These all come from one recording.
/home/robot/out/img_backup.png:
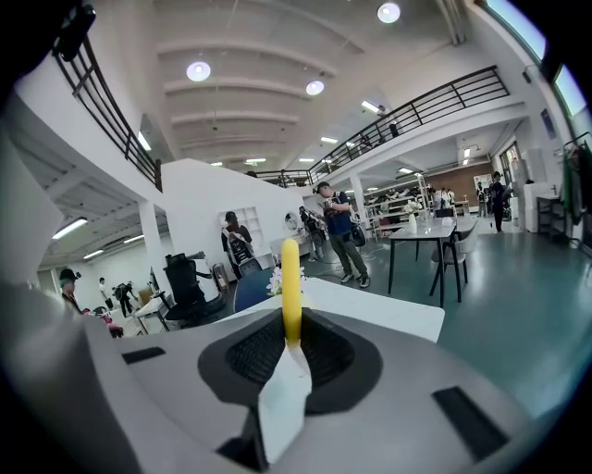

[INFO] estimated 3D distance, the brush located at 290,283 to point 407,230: 6.2 ft.
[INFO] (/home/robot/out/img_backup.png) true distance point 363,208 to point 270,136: 18.0 ft.
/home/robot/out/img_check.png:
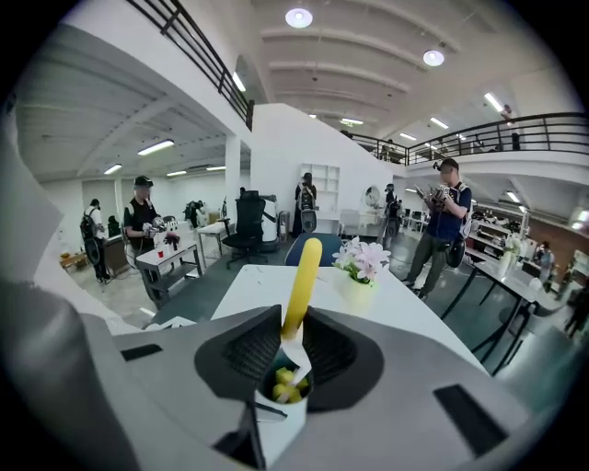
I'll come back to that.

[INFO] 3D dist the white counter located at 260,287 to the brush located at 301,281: 1.4 ft.
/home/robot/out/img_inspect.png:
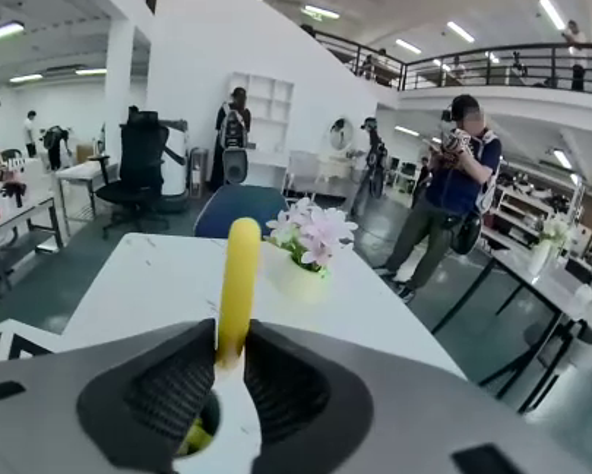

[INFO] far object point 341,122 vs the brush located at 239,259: Point 341,122.
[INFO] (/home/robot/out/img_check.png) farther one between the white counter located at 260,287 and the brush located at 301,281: The white counter.
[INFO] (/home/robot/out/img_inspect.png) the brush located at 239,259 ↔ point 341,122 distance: 12.8 ft.
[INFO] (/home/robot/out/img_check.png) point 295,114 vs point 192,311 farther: Point 295,114.
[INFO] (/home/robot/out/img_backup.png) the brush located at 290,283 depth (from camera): 0.3 ft.
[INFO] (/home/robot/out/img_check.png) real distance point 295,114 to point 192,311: 14.0 ft.
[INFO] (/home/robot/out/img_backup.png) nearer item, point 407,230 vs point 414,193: Point 407,230.
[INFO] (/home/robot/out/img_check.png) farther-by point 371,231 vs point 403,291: 9.7 ft.
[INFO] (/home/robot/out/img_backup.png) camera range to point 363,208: 14.0 ft.
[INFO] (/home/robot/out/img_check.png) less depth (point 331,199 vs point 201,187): Point 331,199.
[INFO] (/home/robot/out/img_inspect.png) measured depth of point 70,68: 7.0 ft.
